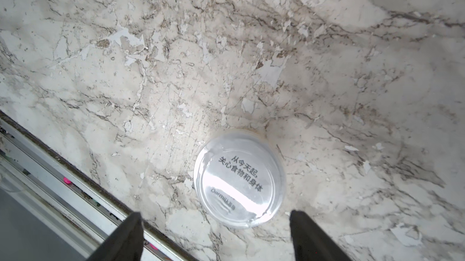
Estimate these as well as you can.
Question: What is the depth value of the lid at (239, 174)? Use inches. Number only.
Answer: 6.1

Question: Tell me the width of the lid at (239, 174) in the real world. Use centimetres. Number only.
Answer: 6.9

